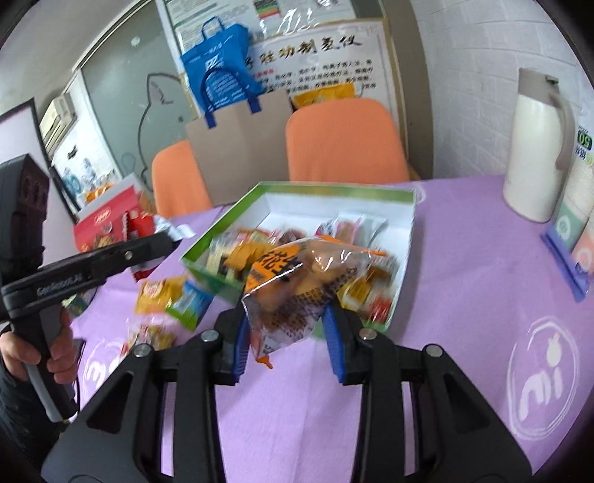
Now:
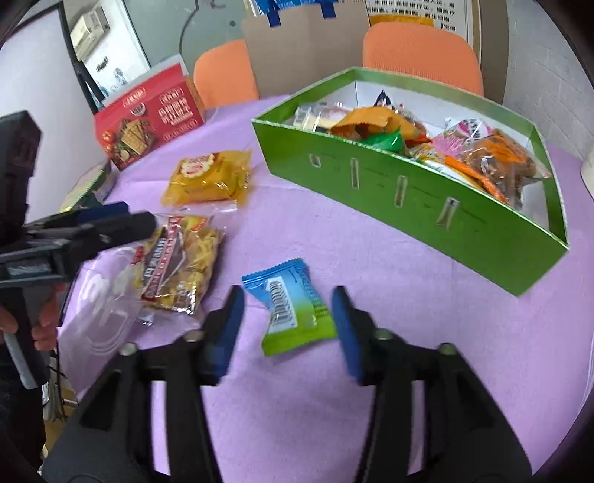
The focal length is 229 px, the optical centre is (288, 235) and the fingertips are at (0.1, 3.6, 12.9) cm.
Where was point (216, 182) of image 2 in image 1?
[166, 301]
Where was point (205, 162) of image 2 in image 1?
[158, 286]
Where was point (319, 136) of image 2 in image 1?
[212, 276]
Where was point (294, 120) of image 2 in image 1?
[209, 252]
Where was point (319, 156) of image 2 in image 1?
[219, 286]
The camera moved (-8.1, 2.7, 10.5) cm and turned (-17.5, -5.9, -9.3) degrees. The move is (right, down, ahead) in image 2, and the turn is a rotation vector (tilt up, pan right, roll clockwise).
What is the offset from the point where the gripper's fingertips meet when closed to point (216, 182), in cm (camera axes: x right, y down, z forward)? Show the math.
Match in image 1: (166, 301)
Lens distortion: too large to triangulate
Depth ≈ 20.6 cm
Right of the camera ≈ -6.9 cm
Down from the camera ≈ -5.0 cm
Offset = (right, down, depth) − fingertips = (-6.9, -5.0, 20.6) − (0.1, 3.6, 12.9) = (-7.0, -8.6, 7.7) cm
Between the fingers? no
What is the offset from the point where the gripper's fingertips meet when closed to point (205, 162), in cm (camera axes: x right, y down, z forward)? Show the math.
Match in image 1: (158, 286)
Lens distortion: too large to triangulate
Depth ≈ 21.2 cm
Right of the camera ≈ -8.5 cm
Down from the camera ≈ -7.4 cm
Offset = (right, down, depth) − fingertips = (-8.5, -7.4, 21.2) − (0.1, 3.6, 12.9) = (-8.6, -11.0, 8.3) cm
Between the fingers? no
